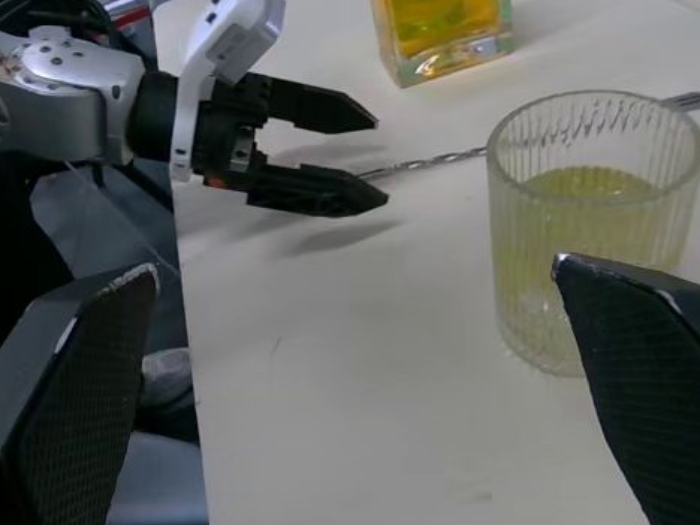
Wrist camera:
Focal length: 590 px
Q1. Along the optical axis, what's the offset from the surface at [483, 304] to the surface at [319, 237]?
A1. 5.0 cm

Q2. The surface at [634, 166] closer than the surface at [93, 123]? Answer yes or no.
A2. yes

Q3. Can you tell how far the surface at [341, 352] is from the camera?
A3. 27.6 cm

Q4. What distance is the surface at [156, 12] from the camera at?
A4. 66.9 cm

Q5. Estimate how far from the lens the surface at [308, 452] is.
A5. 24.3 cm

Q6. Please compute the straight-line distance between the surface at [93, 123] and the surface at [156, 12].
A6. 44.5 cm

